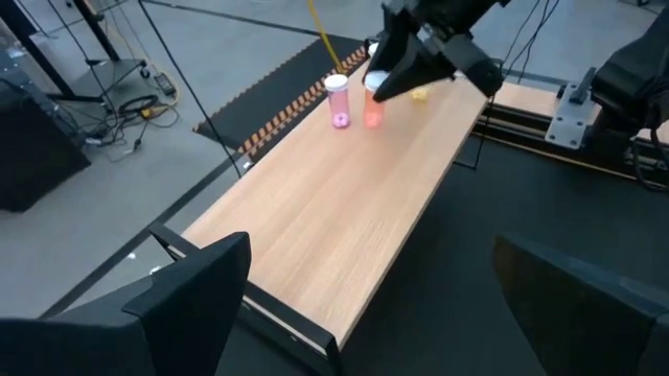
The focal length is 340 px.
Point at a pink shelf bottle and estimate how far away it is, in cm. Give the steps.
Position in the image: (338, 79)
Edges: (335, 74), (338, 127)
Span in pixels = √((338 - 335)² + (127 - 74)²) = 53 px
True span ≈ 6.4 cm
Depth = focal length · true span / span in pixels = 340 · 6.4 / 53 = 41.1 cm
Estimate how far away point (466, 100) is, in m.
0.435
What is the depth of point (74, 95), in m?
2.507
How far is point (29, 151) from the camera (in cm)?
183.7
